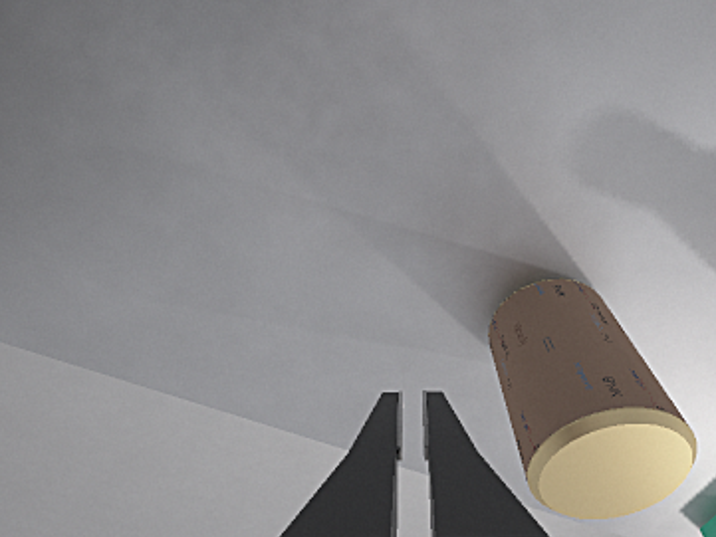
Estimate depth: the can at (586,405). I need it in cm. around 18.1 cm
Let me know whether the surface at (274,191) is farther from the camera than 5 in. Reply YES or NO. YES
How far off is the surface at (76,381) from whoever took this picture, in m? around 1.529 m
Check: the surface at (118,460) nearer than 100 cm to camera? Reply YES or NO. NO
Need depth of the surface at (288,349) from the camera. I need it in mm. around 303 mm
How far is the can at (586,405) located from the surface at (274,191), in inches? around 7.1 in
